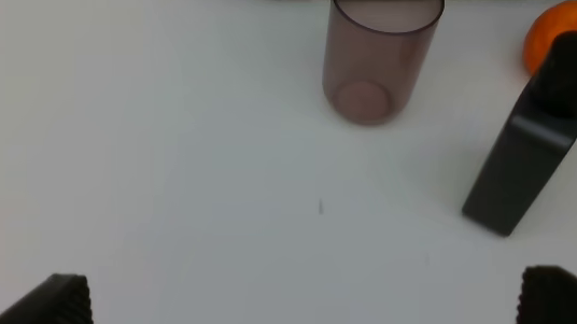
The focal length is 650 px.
Operator: Where does the bottle sit, left or right, with respect to the gripper?
Robot: That's right.
Operator: Is the cup located on the left relative to the gripper in this image? Answer yes or no.
Robot: no
Operator: What's the remaining forward stroke to the bottle?
Robot: About 21.0 cm.
Operator: if the hand moves 15 cm straight ahead, does it still fall short of the cup
Answer yes or no.
Robot: yes
